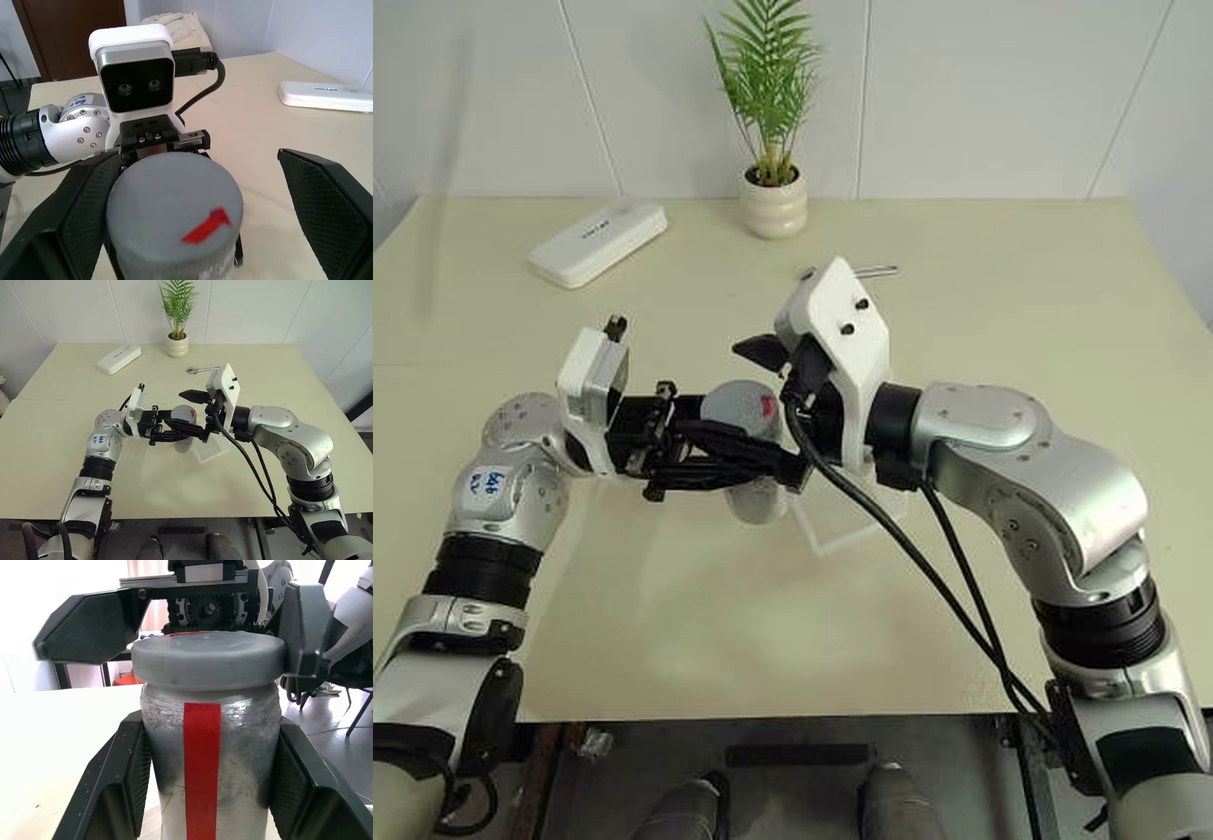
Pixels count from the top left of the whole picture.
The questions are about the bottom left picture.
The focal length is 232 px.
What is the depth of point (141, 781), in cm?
7.4
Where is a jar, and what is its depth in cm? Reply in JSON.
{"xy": [209, 770], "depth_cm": 6.5}
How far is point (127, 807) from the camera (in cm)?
6.3
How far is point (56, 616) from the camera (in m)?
0.073
